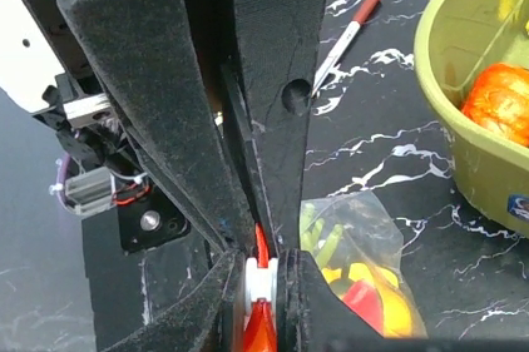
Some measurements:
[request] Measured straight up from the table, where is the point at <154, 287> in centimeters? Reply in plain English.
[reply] Its height is 0 cm.
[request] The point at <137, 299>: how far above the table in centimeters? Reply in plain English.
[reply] Its height is 0 cm.
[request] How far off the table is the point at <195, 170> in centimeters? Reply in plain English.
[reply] It's 32 cm up.
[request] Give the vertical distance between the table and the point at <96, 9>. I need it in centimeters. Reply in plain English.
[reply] It's 37 cm up.
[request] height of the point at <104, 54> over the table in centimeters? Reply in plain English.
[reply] It's 36 cm up.
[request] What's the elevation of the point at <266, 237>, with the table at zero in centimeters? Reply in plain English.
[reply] Its height is 29 cm.
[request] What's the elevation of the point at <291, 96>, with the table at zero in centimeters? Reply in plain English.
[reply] It's 32 cm up.
